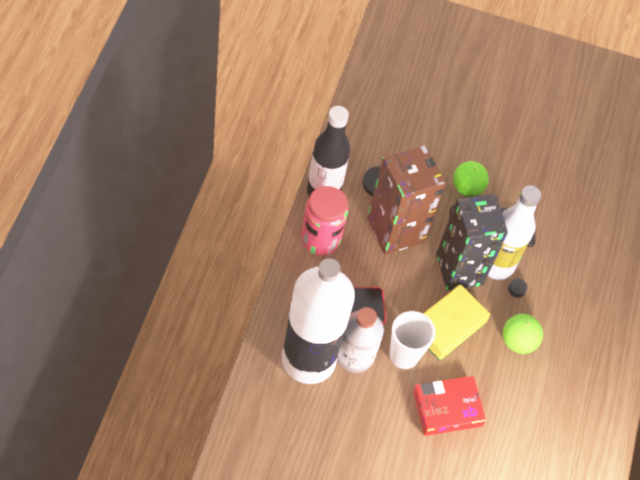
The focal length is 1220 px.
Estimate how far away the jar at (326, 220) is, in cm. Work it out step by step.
True size ≈ 6.5 cm
Edges: (305, 216), (344, 225)
Size in the image = sqrt((344 - 305)^2 + (225 - 216)^2) = 40 px
Depth = focal length * true size / size in the image = 1220 * 6.5 / 40 = 198.2 cm
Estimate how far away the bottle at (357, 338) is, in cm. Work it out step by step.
True size ≈ 5.4 cm
Edges: (344, 335), (378, 344)
Size in the image = sqrt((378 - 344)^2 + (344 - 335)^2) = 35 px
Depth = focal length * true size / size in the image = 1220 * 5.4 / 35 = 188.2 cm
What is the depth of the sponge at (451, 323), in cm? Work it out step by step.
True size ≈ 7.5 cm
Edges: (436, 304), (465, 339)
Size in the image = sqrt((465 - 436)^2 + (339 - 304)^2) = 45 px
Depth = focal length * true size / size in the image = 1220 * 7.5 / 45 = 203.3 cm
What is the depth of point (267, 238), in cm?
302.6
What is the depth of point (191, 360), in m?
2.846
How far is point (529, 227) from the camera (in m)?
1.948
